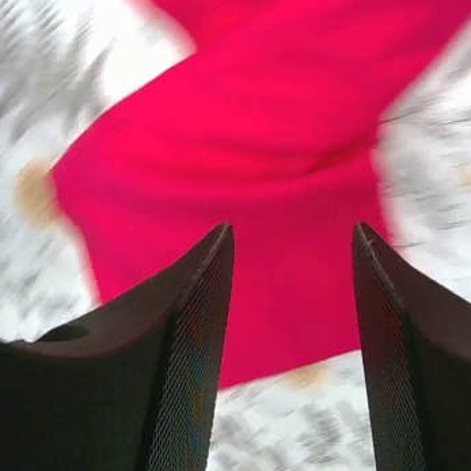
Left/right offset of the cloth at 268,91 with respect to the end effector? 1.2 cm left.
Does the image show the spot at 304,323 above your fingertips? No.
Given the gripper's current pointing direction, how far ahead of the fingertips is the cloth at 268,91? 10.1 cm.
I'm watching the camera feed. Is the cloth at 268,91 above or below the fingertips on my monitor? Above.
